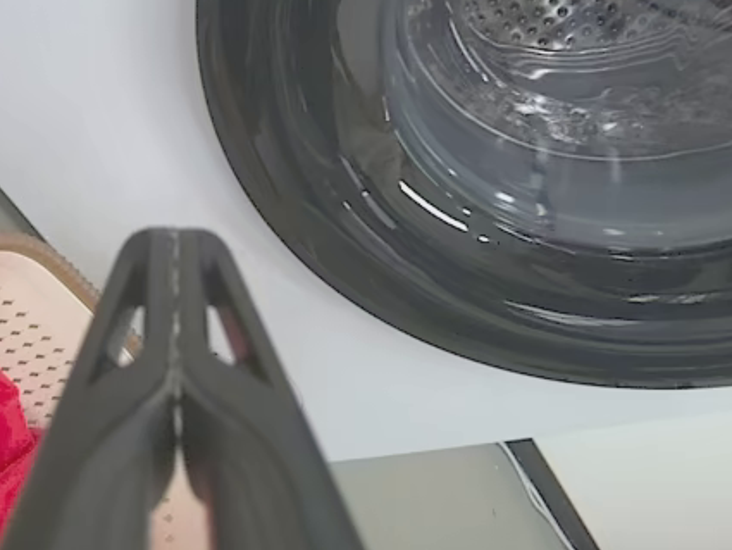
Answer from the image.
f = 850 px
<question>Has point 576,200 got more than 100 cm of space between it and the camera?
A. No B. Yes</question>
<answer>A. No</answer>
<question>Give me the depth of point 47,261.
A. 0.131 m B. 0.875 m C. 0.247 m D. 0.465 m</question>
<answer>D. 0.465 m</answer>
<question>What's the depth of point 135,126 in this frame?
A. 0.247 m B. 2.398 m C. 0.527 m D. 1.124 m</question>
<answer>C. 0.527 m</answer>
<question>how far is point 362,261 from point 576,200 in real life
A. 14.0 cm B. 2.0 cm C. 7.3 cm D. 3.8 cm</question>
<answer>A. 14.0 cm</answer>
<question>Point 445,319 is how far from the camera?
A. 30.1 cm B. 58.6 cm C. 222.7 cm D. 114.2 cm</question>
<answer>B. 58.6 cm</answer>
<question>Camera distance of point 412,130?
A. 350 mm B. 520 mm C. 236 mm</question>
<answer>B. 520 mm</answer>
